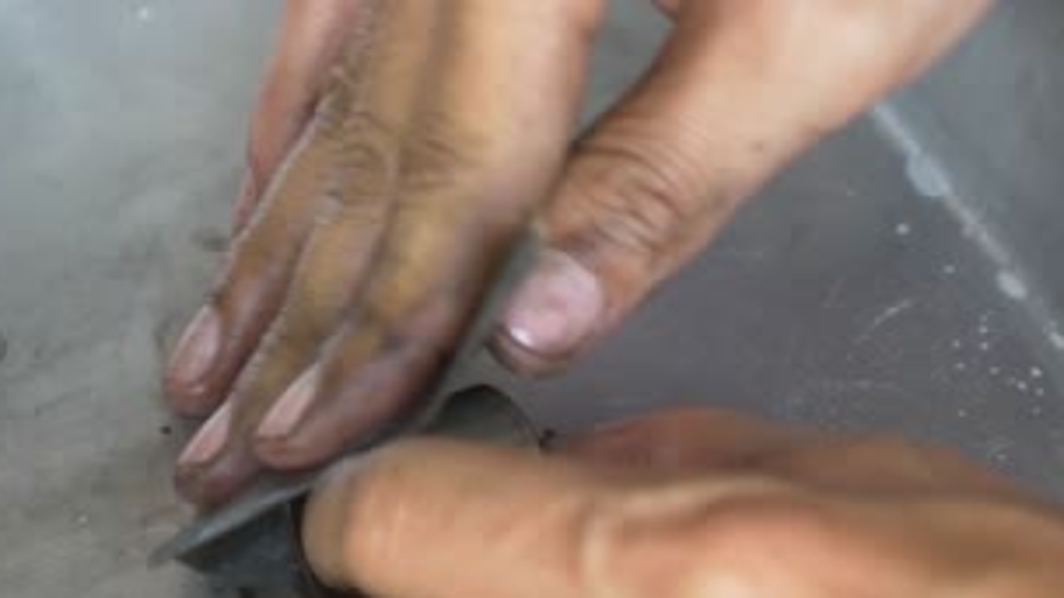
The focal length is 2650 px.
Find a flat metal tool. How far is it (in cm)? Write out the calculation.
Location: (274, 494)
Edge pixels: (152, 564), (537, 246)
Size in the image = √((537 − 152)² + (564 − 246)²) = 499 px
Real size ≈ 9.5 cm
Depth = focal length × real size / size in the image = 2650 × 9.5 / 499 = 50.5 cm
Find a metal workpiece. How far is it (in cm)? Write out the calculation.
Location: (285, 512)
Edge pixels: (194, 568), (519, 407)
Size in the image = √((519 − 194)² + (568 − 407)²) = 363 px
Real size ≈ 7.0 cm
Depth = focal length × real size / size in the image = 2650 × 7.0 / 363 = 51.1 cm
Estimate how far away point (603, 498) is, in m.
0.435
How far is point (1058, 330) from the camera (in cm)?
63.9
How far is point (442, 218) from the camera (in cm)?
52.7
